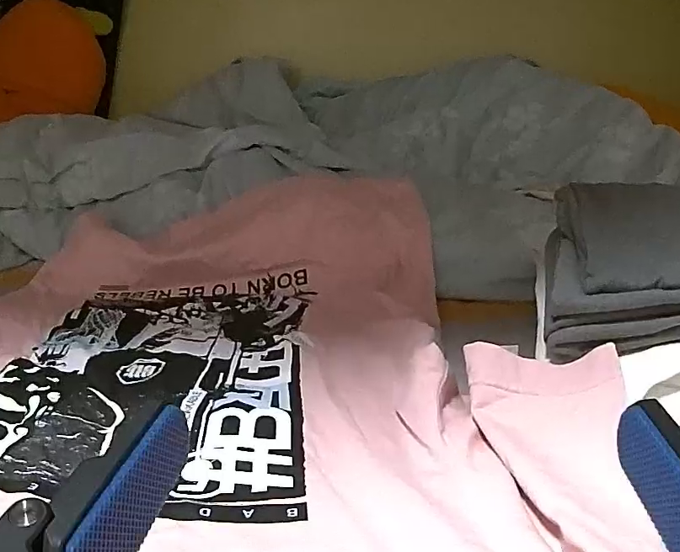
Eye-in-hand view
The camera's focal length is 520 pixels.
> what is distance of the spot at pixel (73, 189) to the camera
about 67.6 cm
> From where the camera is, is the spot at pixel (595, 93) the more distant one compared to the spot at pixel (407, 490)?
yes
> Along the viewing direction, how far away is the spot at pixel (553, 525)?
about 17.9 cm
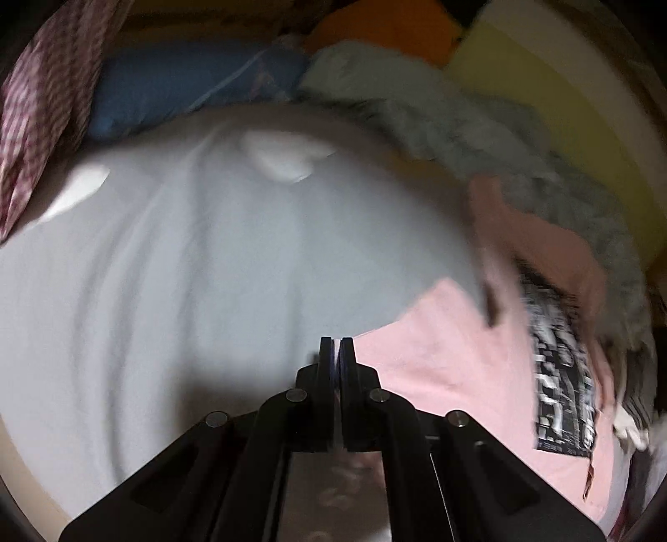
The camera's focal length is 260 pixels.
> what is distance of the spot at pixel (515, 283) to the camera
about 29.7 cm
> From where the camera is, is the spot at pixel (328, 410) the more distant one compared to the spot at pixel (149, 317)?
no
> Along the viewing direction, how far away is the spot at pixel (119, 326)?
about 9.7 cm
